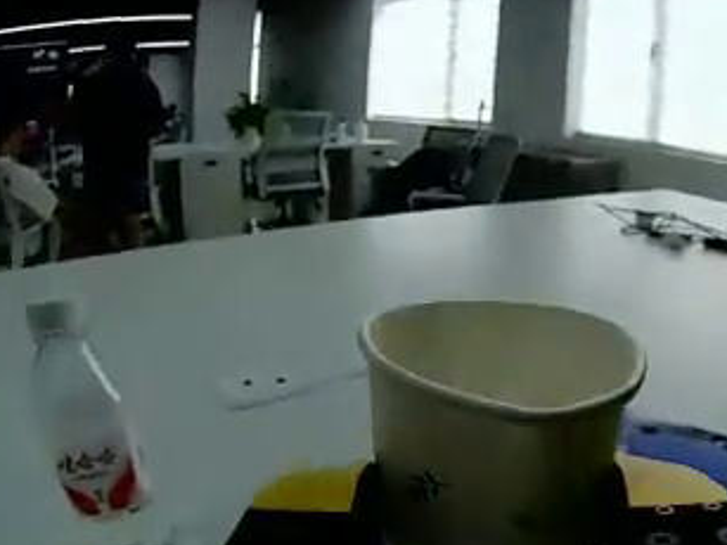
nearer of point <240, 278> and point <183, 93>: point <240, 278>
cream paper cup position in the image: <498, 465>
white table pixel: <448, 273>
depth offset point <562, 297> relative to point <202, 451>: 30.1 centimeters
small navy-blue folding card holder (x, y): no small navy-blue folding card holder in this image
